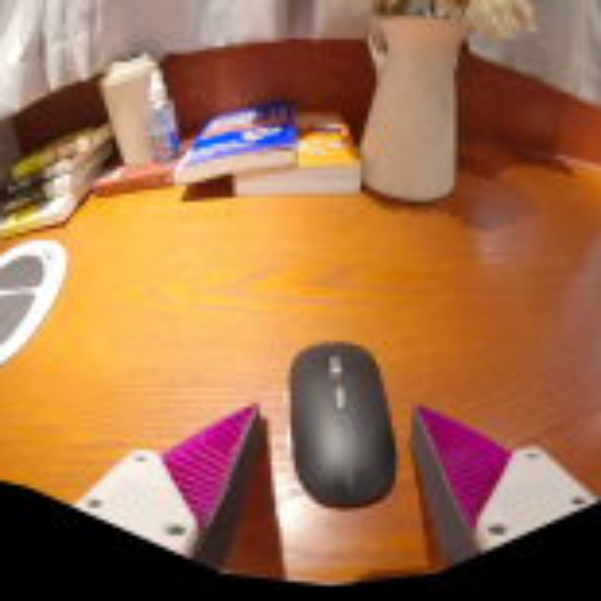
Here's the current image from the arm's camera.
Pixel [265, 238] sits 334mm from the camera.
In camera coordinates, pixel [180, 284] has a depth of 293mm.
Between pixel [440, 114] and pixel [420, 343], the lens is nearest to pixel [420, 343].
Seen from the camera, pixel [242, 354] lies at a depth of 242mm.
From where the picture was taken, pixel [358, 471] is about 157mm away.
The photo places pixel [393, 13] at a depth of 236mm.
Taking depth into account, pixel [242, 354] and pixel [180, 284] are 99mm apart.
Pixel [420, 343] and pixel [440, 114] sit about 253mm from each other.
